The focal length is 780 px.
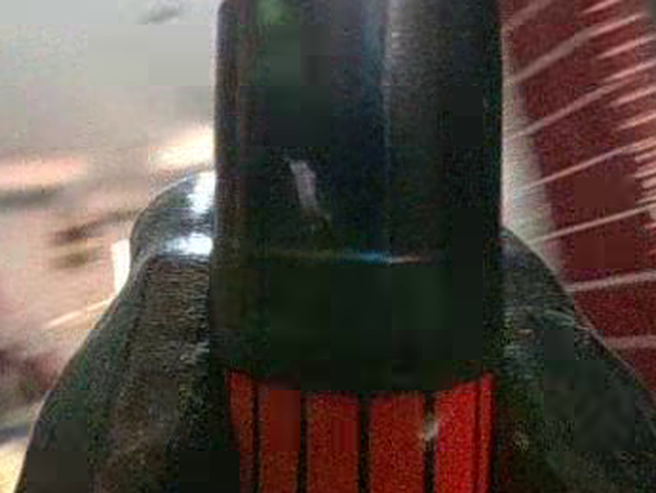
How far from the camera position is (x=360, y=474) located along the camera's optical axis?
60mm

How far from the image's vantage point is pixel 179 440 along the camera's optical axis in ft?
0.192

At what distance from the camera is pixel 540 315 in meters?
0.067

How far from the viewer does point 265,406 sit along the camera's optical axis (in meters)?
0.061

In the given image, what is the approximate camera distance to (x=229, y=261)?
0.060 m

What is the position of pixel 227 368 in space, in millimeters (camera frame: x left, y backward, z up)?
(8, -61, -9)

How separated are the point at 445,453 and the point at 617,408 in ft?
0.045

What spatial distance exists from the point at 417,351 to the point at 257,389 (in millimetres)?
13

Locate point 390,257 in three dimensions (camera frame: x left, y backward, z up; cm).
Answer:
(-0.5, -5.8, -0.1)

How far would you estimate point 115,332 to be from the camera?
63 millimetres

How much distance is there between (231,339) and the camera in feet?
0.200

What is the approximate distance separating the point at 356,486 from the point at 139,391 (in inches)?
0.71

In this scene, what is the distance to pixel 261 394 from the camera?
0.198 feet

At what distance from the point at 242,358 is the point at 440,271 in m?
0.017

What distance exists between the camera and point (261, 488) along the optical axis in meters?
0.062

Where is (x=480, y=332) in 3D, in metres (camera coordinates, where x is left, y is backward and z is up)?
(-0.012, -0.061, -0.006)

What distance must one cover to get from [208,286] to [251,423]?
0.46 inches
